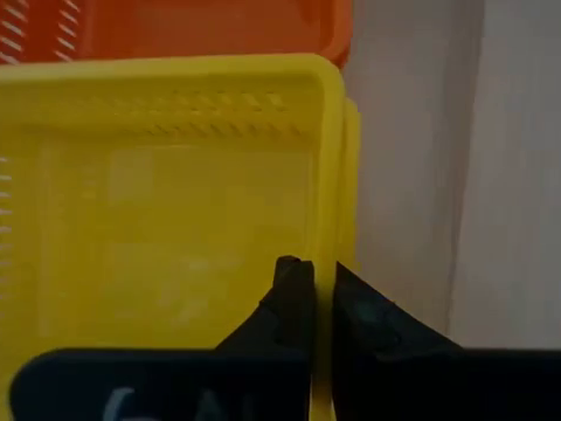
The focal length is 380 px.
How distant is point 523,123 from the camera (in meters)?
0.162

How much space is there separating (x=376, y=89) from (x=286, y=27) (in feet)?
0.177

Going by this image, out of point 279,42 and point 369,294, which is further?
point 279,42

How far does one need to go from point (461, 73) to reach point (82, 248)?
0.187 metres

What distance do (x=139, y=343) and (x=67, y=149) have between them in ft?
0.299

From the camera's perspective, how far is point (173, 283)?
0.161 metres

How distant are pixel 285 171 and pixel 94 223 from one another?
0.088 meters

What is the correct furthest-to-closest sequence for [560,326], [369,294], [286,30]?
[286,30]
[560,326]
[369,294]

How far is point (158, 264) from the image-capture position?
0.163m

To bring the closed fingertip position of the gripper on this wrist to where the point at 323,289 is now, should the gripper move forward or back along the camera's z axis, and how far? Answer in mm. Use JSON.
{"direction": "back", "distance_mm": 23}

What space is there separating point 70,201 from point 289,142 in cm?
10.1

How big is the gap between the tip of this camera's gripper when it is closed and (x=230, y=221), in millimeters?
61

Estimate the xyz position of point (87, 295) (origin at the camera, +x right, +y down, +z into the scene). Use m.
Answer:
(-0.085, 0.037, 0.166)

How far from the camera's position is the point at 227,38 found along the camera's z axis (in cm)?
19.1

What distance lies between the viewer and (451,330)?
0.157 meters

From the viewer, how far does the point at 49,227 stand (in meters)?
0.169

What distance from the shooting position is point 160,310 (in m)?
0.161

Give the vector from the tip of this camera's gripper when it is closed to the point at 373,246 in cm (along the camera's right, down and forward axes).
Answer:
(2.9, -0.4, 5.8)

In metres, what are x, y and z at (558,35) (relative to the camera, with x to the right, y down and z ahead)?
(0.122, -0.077, 0.164)

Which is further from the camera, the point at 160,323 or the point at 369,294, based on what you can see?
the point at 160,323

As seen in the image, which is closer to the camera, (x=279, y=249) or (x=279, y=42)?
(x=279, y=249)

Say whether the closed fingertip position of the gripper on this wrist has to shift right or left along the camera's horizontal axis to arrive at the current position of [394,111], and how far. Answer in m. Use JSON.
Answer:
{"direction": "right", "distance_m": 0.041}

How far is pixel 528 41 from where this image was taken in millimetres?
166

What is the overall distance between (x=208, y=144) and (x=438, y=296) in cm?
11.7

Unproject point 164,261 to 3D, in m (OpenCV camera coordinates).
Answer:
(-0.050, 0.022, 0.163)

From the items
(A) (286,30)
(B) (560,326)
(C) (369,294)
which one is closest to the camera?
(C) (369,294)

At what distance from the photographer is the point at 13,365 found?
0.155m
